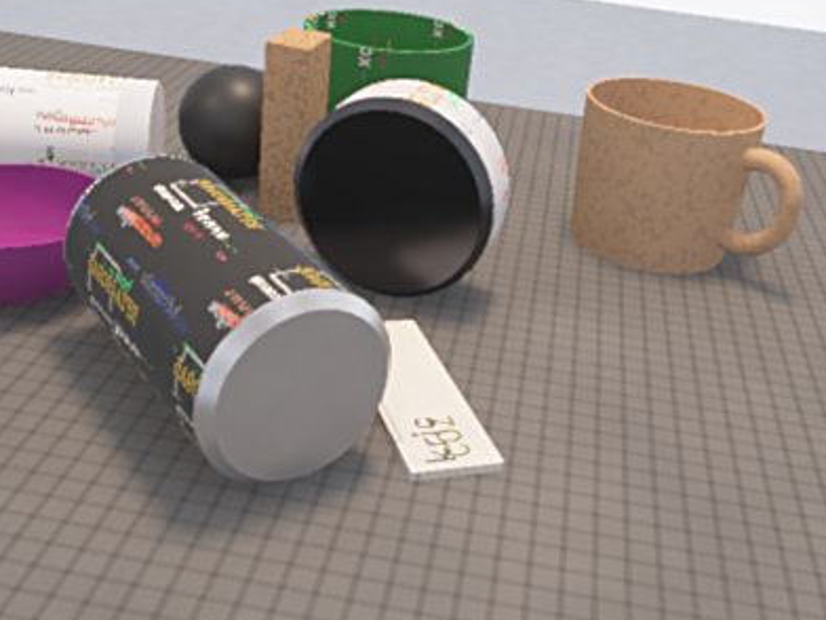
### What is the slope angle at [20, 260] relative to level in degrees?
83°

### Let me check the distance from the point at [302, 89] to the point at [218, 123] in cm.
6 centimeters

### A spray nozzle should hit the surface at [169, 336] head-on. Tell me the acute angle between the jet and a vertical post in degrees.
68°

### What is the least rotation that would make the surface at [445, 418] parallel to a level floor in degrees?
0°

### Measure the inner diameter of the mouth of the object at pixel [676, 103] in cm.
8 centimeters

